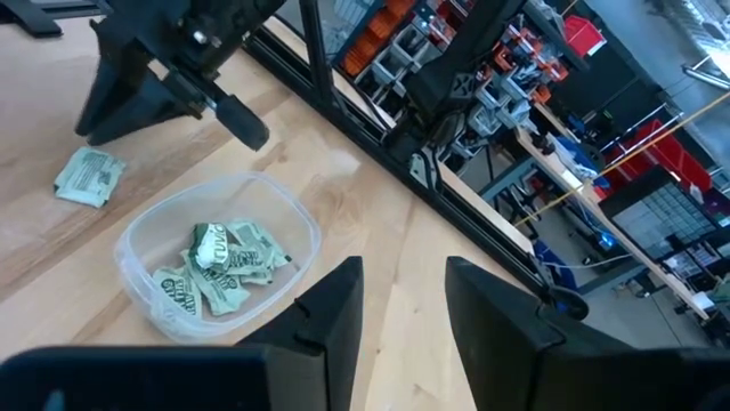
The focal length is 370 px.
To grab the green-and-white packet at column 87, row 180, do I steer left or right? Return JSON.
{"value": "left"}
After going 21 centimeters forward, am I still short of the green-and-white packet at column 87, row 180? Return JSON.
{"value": false}
